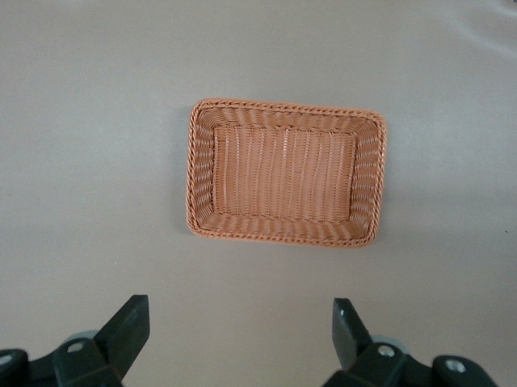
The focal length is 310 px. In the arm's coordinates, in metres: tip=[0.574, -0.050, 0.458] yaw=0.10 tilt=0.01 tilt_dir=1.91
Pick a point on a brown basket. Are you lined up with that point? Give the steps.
Brown basket: at (287, 239)
Spot straight below the gripper: (257, 211)
Offset right in the image ≈ 0.055 m
Offset up in the image ≈ -0.047 m
Image right, in the arm's axes = (cos(yaw), sin(yaw)) = (cos(0.10), sin(0.10)) = (0.995, 0.100)
Image up, in the arm's axes = (-sin(yaw), cos(yaw)) = (-0.100, 0.995)
Move = offset right × image right + offset up × image up = 0.055 × (0.995, 0.100) + (-0.047) × (-0.100, 0.995) = (0.059, -0.041) m
New position = tip + move = (0.574, -0.050) + (0.059, -0.041) = (0.633, -0.091) m
Length of the move = √(0.059² + (-0.041)²) = 0.072 m
Lined up (within 0.02 m)? 0.072 ≥ 0.02, so no
